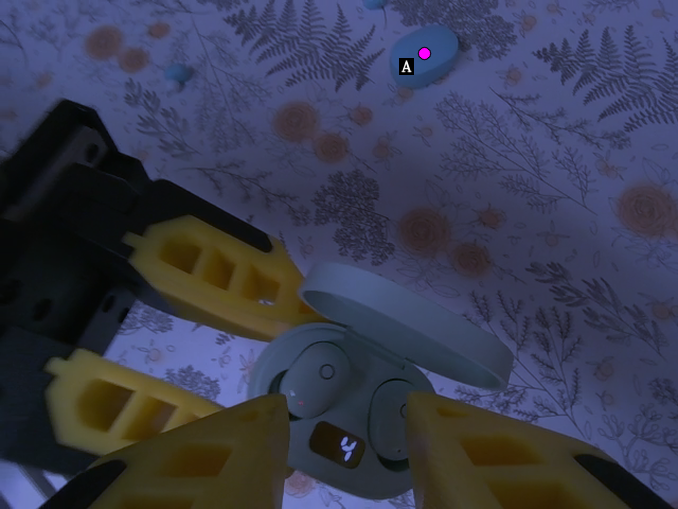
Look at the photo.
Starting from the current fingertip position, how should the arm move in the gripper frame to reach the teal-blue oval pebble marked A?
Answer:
right 6.9 centimetres, then up 7.8 centimetres, then forward 30.9 centimetres
